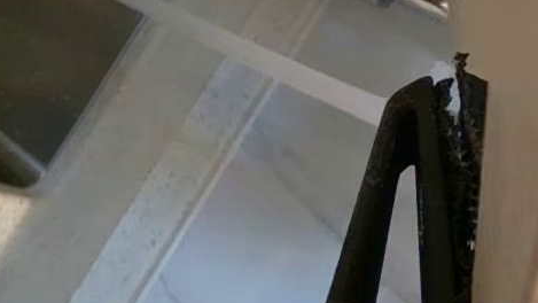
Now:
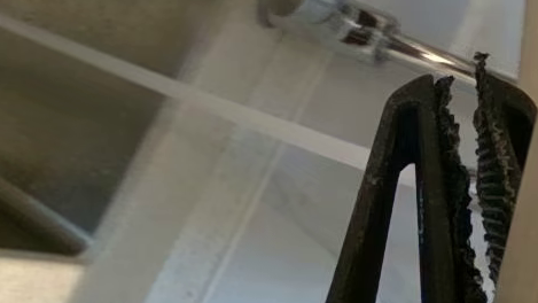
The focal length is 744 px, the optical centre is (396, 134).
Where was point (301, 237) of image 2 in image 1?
[282, 191]
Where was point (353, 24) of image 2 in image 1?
out of view
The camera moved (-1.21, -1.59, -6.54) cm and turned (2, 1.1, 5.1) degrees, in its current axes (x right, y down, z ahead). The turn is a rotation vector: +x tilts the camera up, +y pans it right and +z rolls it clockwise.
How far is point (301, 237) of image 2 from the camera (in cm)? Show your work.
Same point in image 1: (282, 191)
Lens distortion: small
Without the rotation = (282, 191) rotated by (-2, -1.1, -5.1) degrees = (274, 228)
Parallax in x = 274 - 301 = -27 px
Pixels from centre = 274 - 396 = -122 px
Depth = (focal length * move right - pixels from centre * move ahead) / parallax = (744 * (-1.21) - (-122) * (-6.54)) / (-27) = (-900.24 - 797.88) / (-27) = -1698.12 / (-27) = 62.9 cm
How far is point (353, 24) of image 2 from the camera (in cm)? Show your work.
Same point in image 1: out of view, so can't triangulate
Depth ~ 60.2 cm
